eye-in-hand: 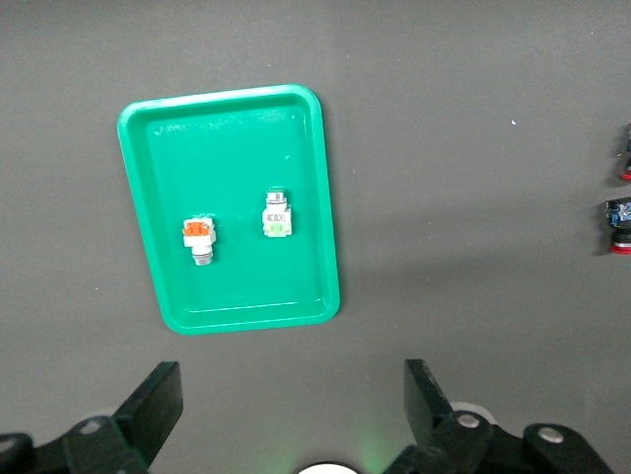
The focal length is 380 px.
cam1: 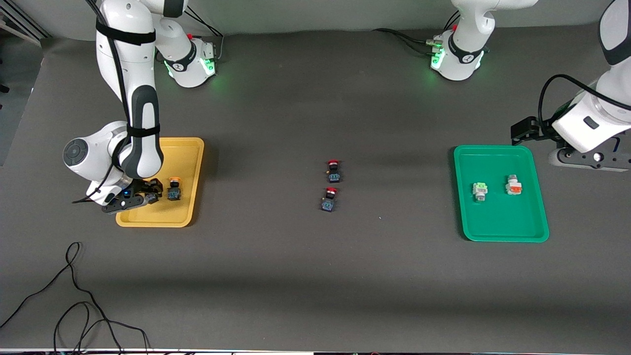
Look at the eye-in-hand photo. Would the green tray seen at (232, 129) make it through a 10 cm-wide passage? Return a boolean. false
